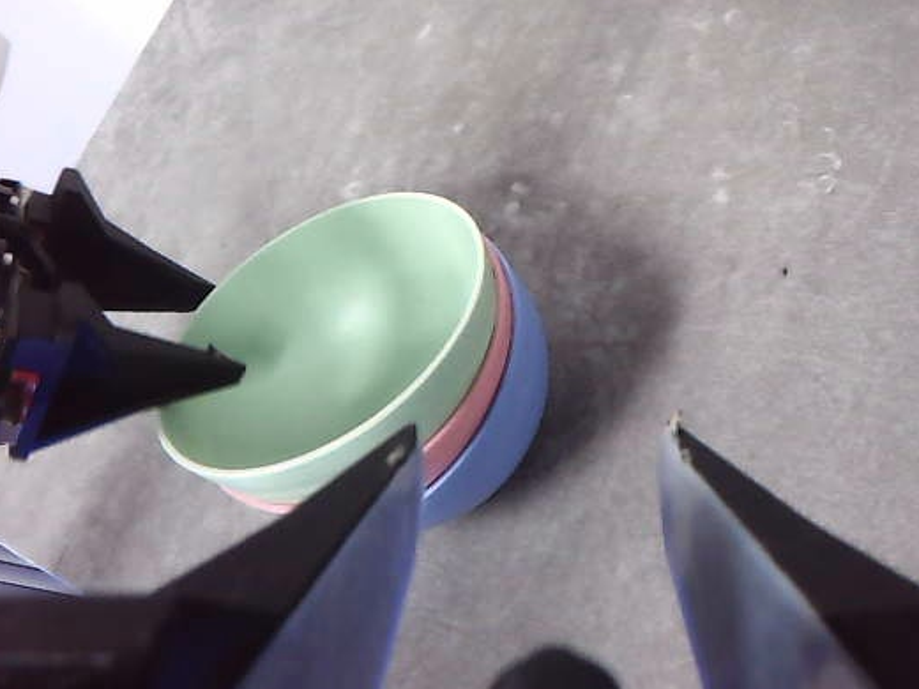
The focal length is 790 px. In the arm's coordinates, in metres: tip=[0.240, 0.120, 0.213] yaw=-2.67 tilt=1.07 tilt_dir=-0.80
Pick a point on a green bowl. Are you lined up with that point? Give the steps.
Green bowl: at (326, 329)
Going straight down, the gripper lands at: (817, 667)
Offset right in the image ≈ -0.191 m
Offset up in the image ≈ 0.156 m
Image right, in the arm's axes = (cos(yaw), sin(yaw)) = (cos(-2.67), sin(-2.67)) = (-0.891, -0.454)
Image up, in the arm's axes = (-sin(yaw), cos(yaw)) = (0.454, -0.891)
Move = offset right × image right + offset up × image up = -0.191 × (-0.891, -0.454) + 0.156 × (0.454, -0.891) = (0.241, -0.052) m
Target = tip + move = (0.240, 0.120) + (0.241, -0.052) = (0.481, 0.068) m
Length of the move = √(0.241² + (-0.052)²) = 0.247 m
Lined up (within 0.02 m)? 0.247 ≥ 0.02, so no
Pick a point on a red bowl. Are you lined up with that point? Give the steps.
Red bowl: at (488, 382)
Going straight down, the gripper lands at: (817, 667)
Offset right in the image ≈ -0.083 m
Offset up in the image ≈ 0.088 m
Image right, in the arm's axes = (cos(yaw), sin(yaw)) = (cos(-2.67), sin(-2.67)) = (-0.891, -0.454)
Image up, in the arm's axes = (-sin(yaw), cos(yaw)) = (0.454, -0.891)
Move = offset right × image right + offset up × image up = -0.083 × (-0.891, -0.454) + 0.088 × (0.454, -0.891) = (0.114, -0.041) m
Target = tip + move = (0.240, 0.120) + (0.114, -0.041) = (0.354, 0.079) m
Length of the move = √(0.114² + (-0.041)²) = 0.121 m
Lined up (within 0.02 m)? 0.121 ≥ 0.02, so no
